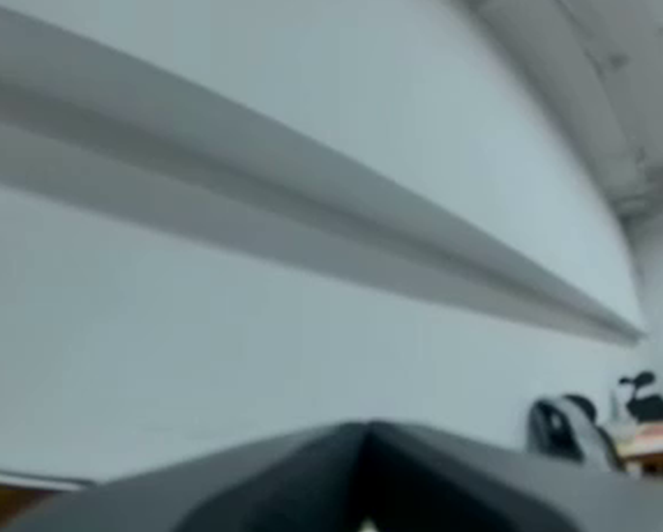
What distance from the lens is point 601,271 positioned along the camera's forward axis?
169.6 cm

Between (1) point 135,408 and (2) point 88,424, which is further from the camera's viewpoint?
(1) point 135,408

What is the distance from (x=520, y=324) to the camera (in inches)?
44.40

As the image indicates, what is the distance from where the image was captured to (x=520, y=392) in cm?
102.0

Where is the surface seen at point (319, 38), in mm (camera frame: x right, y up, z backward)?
(-28, 432, -586)

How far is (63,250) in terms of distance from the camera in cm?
39.8

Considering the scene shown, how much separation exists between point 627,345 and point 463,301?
2.978 meters

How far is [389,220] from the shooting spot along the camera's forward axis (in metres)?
0.752

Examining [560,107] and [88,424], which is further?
[560,107]

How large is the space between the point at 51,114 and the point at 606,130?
342.5 cm

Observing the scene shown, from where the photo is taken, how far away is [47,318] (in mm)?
368

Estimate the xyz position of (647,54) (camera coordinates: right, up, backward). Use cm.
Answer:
(233.8, 157.7, -172.8)

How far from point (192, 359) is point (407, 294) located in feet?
1.612

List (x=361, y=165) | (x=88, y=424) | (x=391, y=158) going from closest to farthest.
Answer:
(x=88, y=424) < (x=361, y=165) < (x=391, y=158)

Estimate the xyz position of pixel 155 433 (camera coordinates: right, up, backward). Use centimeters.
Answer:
(-23.2, -22.0, -41.4)

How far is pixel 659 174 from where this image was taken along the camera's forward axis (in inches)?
111.50

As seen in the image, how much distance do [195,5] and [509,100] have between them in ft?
4.622

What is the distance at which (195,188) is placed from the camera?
0.534 metres

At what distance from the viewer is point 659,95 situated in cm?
202.9

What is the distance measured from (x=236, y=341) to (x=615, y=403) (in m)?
2.608

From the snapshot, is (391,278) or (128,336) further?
(391,278)

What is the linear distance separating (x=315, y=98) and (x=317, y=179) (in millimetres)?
141

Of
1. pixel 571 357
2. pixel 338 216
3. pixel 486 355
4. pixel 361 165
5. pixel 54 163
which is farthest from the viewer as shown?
pixel 571 357
